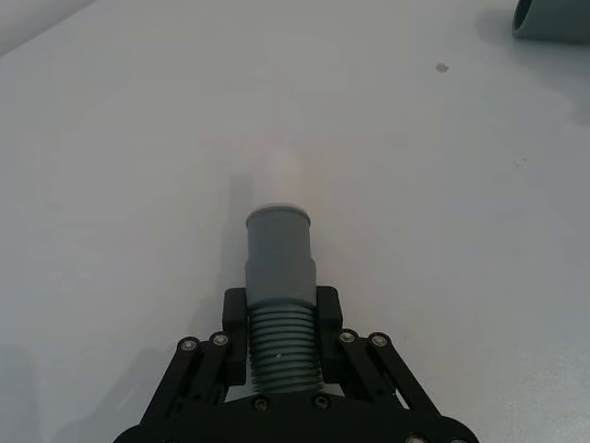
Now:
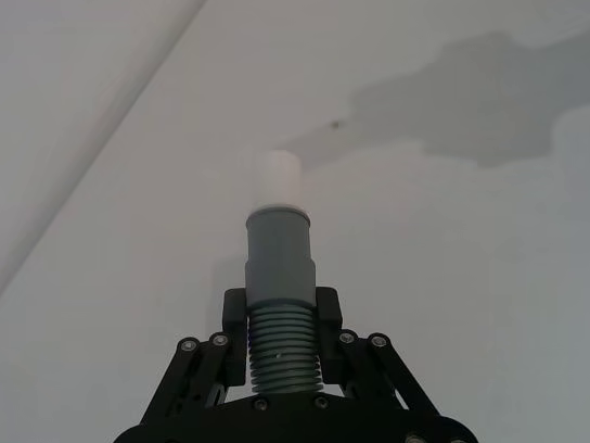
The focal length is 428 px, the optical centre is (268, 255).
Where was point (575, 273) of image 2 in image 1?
out of view
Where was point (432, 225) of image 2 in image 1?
[538, 228]
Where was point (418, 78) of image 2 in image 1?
[565, 63]
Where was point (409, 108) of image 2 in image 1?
[547, 90]
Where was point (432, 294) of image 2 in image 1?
[520, 305]
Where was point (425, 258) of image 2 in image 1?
[522, 262]
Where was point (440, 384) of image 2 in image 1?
[504, 414]
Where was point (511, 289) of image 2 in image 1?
out of view
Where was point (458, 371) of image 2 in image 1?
[527, 406]
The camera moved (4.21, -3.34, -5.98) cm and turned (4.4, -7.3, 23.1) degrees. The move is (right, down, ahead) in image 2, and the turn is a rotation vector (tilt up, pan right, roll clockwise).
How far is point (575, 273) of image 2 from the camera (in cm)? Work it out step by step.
Match in image 1: out of view, so can't triangulate
Estimated depth ≈ 21.1 cm
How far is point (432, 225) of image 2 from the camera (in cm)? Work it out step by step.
Match in image 1: (538, 228)
Lens distortion: small
With the camera's turn undone = (538, 228) rotated by (-4.4, 7.3, -23.1) degrees = (586, 136)
Disparity in x = 586 - 432 = 154 px
Pixels from centre = 586 - 268 = 318 px
Depth = (focal length × move right - pixels from centre × move ahead) / disparity = (428 × 4.21 - 318 × (-5.98)) / 154 = (1801.88 - (-1901.64)) / 154 = 3703.52 / 154 = 24.0 cm
